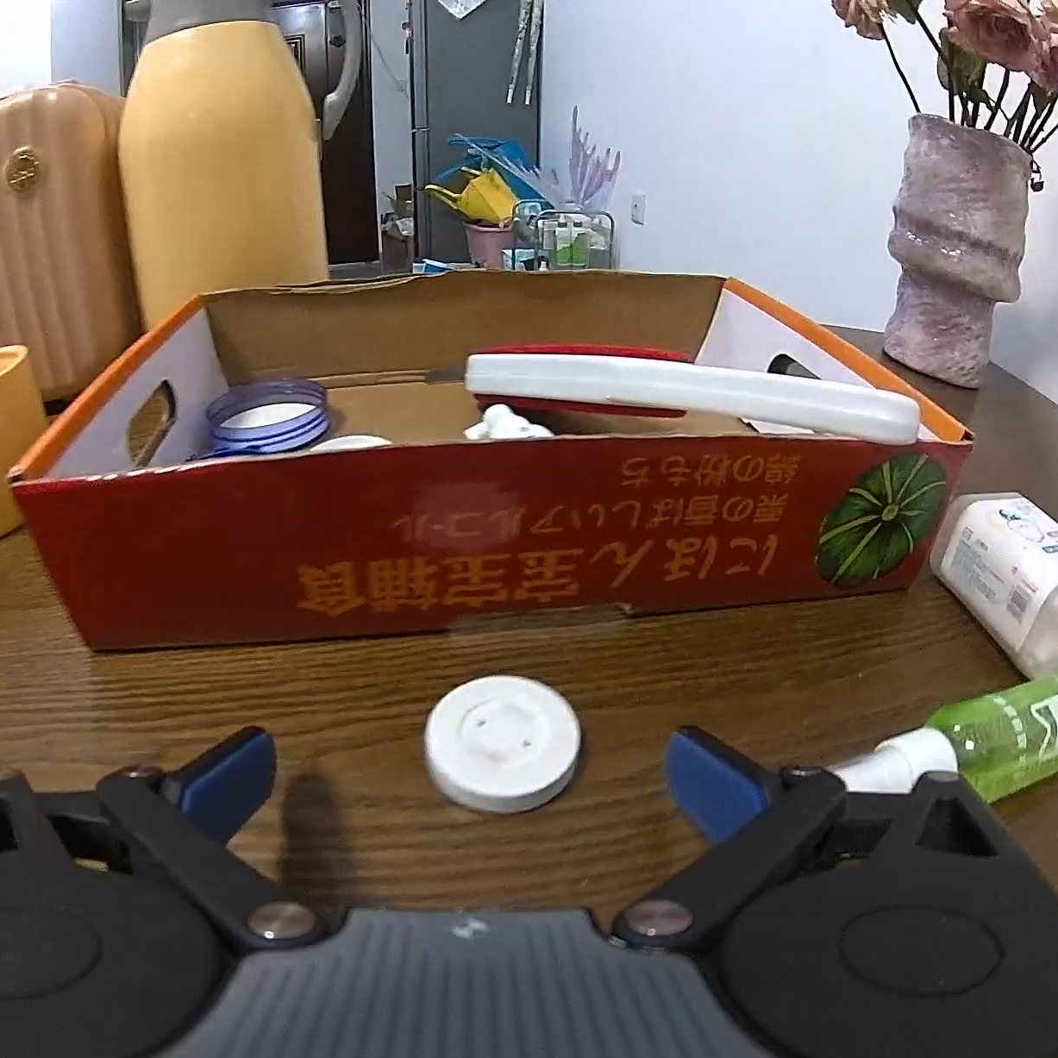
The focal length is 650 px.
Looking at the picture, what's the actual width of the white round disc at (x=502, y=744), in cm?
4.2 cm

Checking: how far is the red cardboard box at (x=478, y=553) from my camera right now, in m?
0.189 m

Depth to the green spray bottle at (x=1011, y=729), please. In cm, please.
13.0 cm

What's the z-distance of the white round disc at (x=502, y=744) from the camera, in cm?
16.5 cm

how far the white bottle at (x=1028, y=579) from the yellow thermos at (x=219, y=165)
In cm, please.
46.5 cm

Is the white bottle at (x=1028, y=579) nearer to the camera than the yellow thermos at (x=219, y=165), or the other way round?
the white bottle

